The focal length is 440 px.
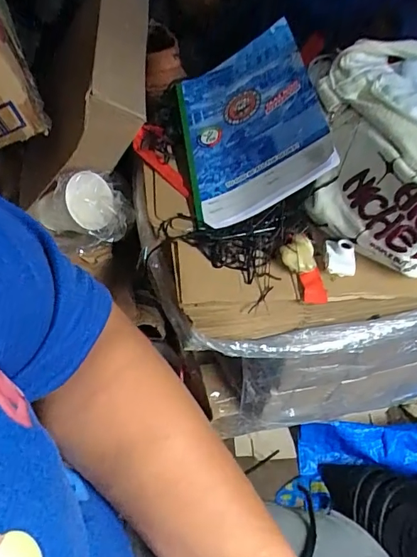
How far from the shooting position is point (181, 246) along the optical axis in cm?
47.8

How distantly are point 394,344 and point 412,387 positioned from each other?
0.174 meters

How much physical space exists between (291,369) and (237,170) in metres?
0.231

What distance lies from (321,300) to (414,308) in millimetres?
118

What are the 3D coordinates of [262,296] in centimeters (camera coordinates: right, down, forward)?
(5.4, 1.8, 44.1)

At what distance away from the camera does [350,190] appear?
1.468 feet

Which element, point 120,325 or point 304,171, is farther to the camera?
point 304,171

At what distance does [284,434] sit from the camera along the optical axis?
30.93 inches

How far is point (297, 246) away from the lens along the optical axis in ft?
1.481

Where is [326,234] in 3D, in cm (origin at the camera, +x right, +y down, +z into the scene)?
(12.7, -4.8, 47.2)

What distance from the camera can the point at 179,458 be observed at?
10.16 inches

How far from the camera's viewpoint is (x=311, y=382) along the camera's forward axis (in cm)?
53.7

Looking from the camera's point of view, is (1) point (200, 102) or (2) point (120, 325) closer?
(2) point (120, 325)

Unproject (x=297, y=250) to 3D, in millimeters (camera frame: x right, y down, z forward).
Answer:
(91, -29, 450)

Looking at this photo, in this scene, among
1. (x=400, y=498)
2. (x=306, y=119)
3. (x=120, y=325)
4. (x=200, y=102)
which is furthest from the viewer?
(x=400, y=498)

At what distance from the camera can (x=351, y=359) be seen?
0.481 m

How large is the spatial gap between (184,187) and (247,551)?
386 millimetres

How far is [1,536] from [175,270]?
1.099ft

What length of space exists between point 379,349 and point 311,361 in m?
0.074

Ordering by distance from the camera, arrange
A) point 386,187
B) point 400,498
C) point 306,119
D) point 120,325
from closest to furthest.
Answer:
point 120,325, point 386,187, point 306,119, point 400,498

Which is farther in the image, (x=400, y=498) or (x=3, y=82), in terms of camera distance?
(x=400, y=498)

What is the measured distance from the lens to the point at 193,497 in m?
0.253

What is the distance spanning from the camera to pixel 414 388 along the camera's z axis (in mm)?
605
